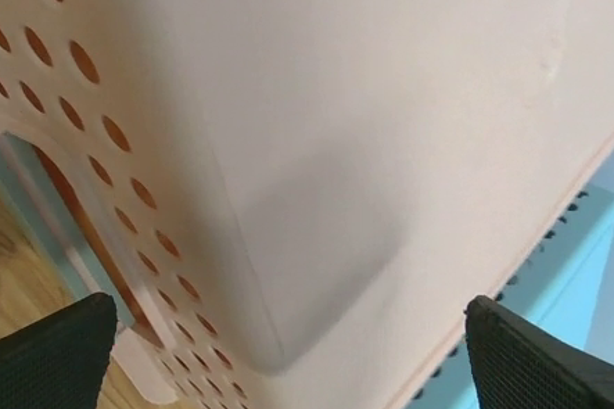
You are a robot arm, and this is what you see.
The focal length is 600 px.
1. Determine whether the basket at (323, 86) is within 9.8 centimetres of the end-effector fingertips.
yes
